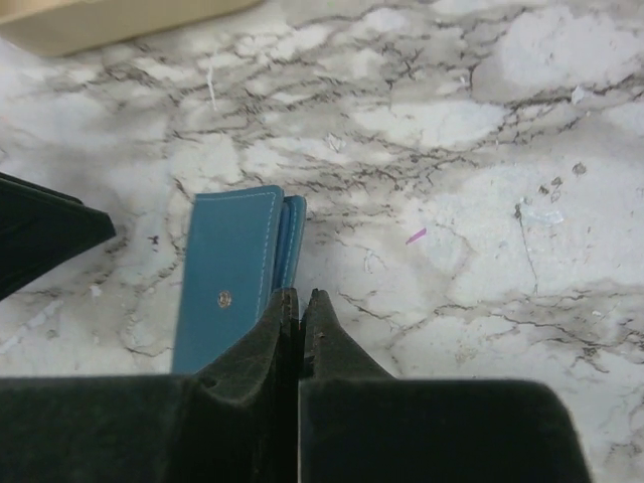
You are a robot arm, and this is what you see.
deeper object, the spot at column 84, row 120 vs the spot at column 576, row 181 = the spot at column 84, row 120
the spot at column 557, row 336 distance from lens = 206 mm
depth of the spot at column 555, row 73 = 217 mm
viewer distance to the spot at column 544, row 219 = 212 mm
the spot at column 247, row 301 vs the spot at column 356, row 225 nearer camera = the spot at column 247, row 301
